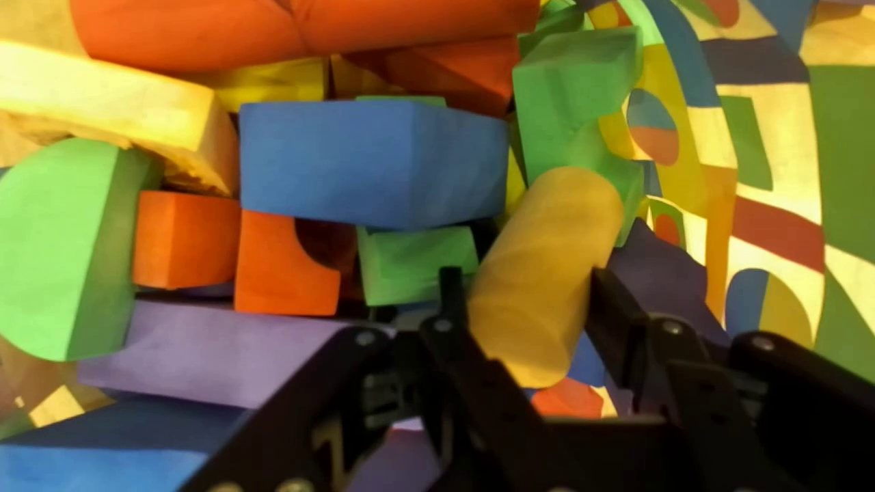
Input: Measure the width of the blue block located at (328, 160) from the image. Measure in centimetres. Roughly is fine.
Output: About 4 cm
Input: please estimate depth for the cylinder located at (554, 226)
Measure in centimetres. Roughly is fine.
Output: About 17 cm
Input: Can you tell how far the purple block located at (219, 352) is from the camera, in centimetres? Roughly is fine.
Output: About 20 cm
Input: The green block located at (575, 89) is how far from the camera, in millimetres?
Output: About 180 mm
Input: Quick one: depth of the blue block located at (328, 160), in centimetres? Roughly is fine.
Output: About 16 cm
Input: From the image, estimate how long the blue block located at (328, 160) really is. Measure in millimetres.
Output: About 101 mm
